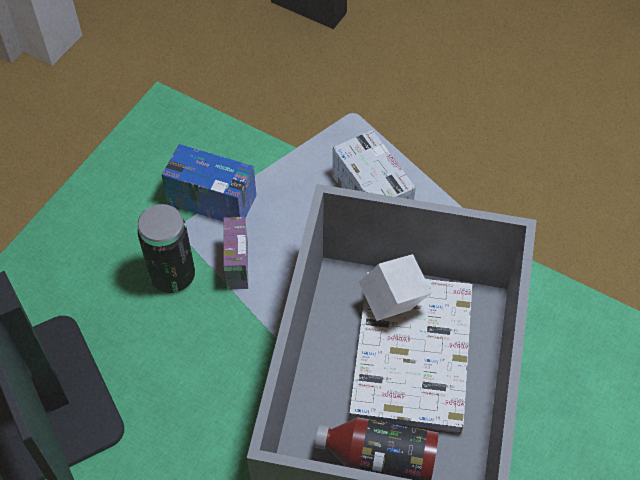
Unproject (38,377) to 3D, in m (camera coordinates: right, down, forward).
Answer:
(-0.359, 0.176, 1.306)

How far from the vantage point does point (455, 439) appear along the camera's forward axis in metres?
1.373

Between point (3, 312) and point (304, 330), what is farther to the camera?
point (304, 330)

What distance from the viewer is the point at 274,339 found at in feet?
4.790

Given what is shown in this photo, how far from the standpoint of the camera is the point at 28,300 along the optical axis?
58.88 inches

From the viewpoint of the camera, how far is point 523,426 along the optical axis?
1387 millimetres

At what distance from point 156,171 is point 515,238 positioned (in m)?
0.584

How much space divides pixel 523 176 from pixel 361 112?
453 millimetres

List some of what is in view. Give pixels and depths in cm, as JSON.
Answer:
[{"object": "bottle", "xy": [381, 447], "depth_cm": 129.8}, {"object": "book", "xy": [416, 362], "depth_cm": 140.9}]

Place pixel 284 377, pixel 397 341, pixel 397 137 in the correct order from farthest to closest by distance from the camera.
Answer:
pixel 397 137, pixel 397 341, pixel 284 377

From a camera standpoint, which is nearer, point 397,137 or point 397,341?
point 397,341

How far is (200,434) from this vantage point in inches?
54.41

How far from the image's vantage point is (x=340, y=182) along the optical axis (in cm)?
159.1

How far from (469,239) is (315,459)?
0.365 m

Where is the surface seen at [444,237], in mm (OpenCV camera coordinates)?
(173, -3, 1421)

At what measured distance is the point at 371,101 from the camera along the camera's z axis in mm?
2703

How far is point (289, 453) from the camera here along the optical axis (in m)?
1.363

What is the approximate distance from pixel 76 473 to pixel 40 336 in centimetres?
21.2
